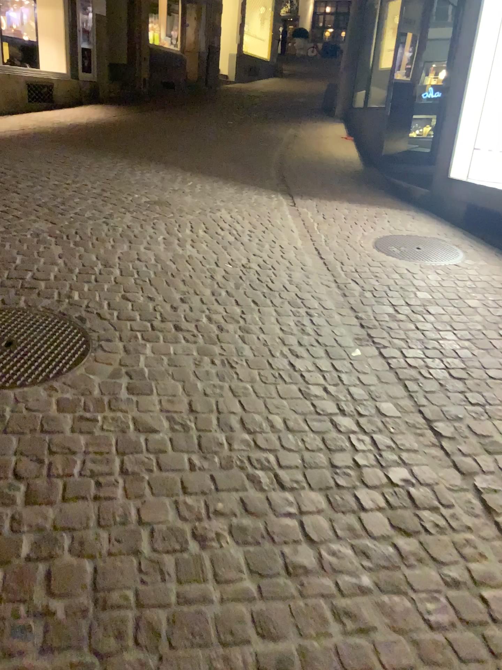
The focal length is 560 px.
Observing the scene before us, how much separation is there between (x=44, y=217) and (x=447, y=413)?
2914 millimetres

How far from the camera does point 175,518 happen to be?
169 centimetres

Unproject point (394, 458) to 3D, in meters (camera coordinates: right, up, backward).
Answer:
(0.56, -0.50, -2.13)

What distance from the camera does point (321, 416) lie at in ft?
7.58

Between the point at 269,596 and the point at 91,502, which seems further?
the point at 91,502

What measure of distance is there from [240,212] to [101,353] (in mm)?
2615

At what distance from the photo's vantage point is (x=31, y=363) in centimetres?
229

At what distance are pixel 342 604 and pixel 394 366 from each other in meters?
1.45

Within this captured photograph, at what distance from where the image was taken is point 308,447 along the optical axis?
2.11 m

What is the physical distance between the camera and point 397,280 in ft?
12.5

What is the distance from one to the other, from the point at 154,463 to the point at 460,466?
3.85 ft

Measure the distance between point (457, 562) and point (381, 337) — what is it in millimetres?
1474

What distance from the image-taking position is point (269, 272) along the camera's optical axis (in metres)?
3.68

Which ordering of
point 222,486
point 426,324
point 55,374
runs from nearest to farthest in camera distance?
1. point 222,486
2. point 55,374
3. point 426,324

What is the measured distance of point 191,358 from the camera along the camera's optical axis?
2.54 m

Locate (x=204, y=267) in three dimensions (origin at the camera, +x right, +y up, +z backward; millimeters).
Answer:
(-294, 387, -3551)

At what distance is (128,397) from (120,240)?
5.76 ft

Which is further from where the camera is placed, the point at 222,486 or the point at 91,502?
the point at 222,486

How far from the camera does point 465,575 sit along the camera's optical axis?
1.68 metres

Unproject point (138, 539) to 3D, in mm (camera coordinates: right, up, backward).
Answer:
(-319, -605, -1595)

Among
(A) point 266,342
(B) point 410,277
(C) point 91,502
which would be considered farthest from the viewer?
(B) point 410,277

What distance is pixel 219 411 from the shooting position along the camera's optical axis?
87.6 inches

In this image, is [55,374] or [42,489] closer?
[42,489]
